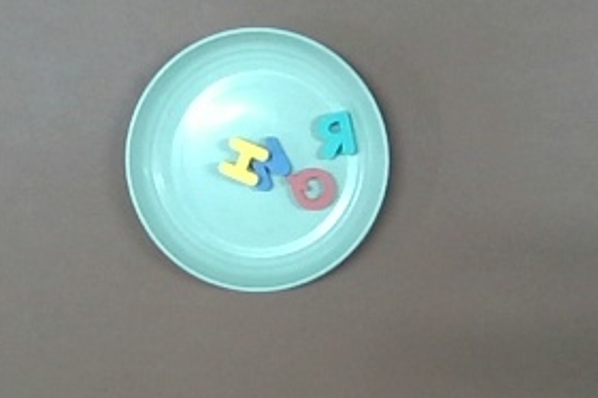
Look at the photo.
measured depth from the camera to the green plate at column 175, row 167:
0.643 metres
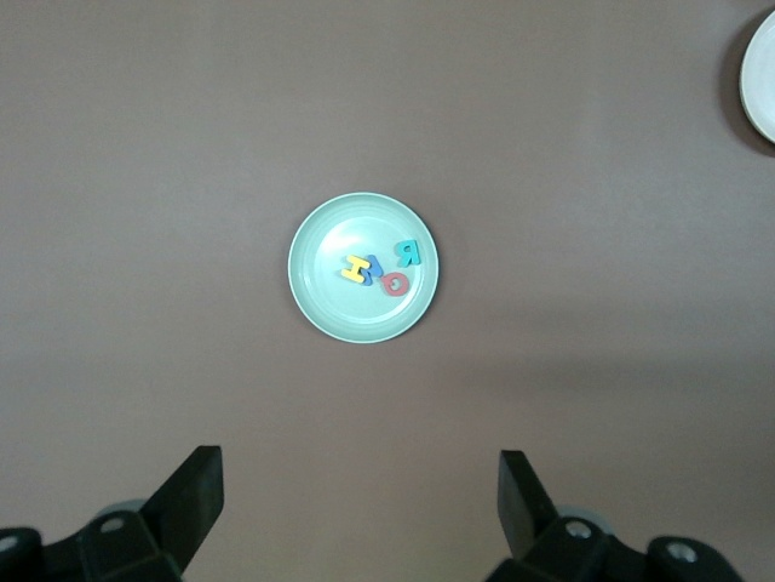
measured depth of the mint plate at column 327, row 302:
0.645 metres
